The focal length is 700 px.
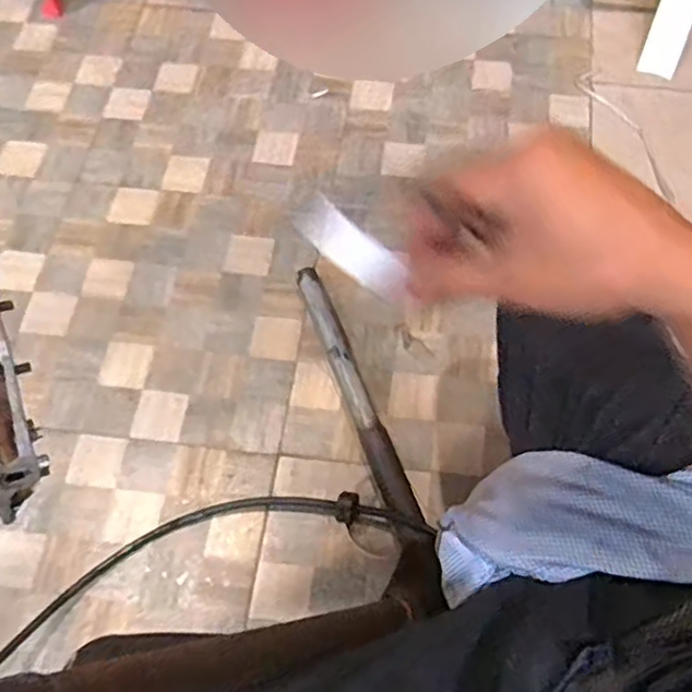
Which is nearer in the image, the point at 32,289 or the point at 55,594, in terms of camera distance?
the point at 55,594

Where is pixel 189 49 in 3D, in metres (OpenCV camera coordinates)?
(-0.261, -0.501, 1.220)

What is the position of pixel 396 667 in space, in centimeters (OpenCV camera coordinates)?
(3.9, 24.1, 52.2)

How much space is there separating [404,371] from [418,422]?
8.1 centimetres

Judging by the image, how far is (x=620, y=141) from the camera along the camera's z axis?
1.07m

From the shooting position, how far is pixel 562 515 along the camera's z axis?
21.59 inches

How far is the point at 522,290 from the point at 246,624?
65.6cm

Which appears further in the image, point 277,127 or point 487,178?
point 277,127

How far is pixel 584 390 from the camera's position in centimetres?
57.8

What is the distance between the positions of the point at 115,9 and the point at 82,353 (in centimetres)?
67.2

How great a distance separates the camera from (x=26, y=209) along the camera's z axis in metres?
1.10

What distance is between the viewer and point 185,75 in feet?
3.94

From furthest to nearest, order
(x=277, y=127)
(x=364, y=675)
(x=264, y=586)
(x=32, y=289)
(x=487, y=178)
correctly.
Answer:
1. (x=277, y=127)
2. (x=32, y=289)
3. (x=264, y=586)
4. (x=364, y=675)
5. (x=487, y=178)

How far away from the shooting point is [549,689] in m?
0.49

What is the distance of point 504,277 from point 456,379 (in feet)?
2.07

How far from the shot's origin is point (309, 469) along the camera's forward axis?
2.936 ft

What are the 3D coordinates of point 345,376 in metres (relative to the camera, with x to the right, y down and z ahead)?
(0.001, 0.039, 0.904)

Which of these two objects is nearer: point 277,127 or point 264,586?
point 264,586

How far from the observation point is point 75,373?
0.98 metres

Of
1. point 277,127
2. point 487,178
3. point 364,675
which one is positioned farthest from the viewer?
point 277,127

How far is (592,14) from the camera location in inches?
46.67

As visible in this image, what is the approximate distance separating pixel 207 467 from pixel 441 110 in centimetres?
69.1

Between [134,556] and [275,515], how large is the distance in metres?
0.17
